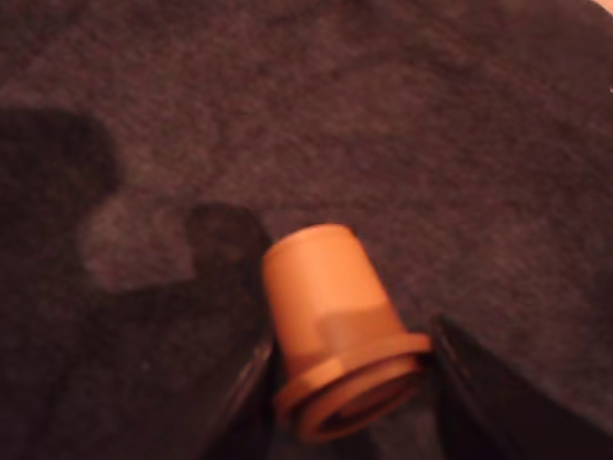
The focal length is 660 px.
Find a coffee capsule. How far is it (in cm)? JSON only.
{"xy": [332, 333], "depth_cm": 11.5}
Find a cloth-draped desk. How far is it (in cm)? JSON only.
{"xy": [556, 187], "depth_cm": 21.7}
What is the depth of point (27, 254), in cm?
18.1
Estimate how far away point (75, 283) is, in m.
0.179
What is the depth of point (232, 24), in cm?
22.8
